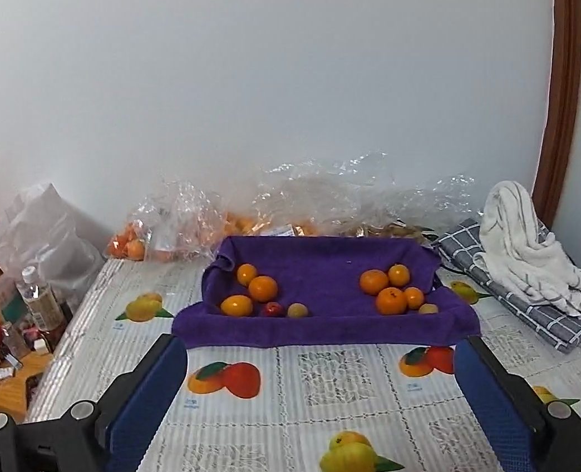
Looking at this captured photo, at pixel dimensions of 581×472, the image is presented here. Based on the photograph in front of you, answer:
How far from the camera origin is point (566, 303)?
385mm

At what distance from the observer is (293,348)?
1.317 feet

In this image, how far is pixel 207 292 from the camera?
17.33 inches

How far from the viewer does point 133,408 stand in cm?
7.3

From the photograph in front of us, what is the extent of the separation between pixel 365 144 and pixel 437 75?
0.209 meters

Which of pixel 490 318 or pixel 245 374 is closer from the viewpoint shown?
pixel 245 374

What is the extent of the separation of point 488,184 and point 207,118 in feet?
2.061

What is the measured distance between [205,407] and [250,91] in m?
0.519

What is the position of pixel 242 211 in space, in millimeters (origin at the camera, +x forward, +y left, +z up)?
(617, 87, 44)

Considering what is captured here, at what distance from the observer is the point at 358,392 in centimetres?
34.0

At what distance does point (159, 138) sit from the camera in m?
0.617

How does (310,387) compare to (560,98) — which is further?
(560,98)

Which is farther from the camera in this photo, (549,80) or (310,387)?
(549,80)

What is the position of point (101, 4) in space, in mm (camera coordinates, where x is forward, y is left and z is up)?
(483, 384, 452)

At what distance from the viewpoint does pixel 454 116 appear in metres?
0.619

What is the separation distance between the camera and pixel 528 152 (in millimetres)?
655

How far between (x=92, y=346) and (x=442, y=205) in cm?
59.8

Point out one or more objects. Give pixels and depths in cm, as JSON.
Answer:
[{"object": "purple towel", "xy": [326, 329], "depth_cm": 39.8}, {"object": "small yellow-green fruit", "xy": [297, 310], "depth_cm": 43.4}, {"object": "grey checked cloth", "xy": [541, 309], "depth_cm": 40.4}, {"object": "fruit-print cover", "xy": [347, 417], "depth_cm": 31.1}]
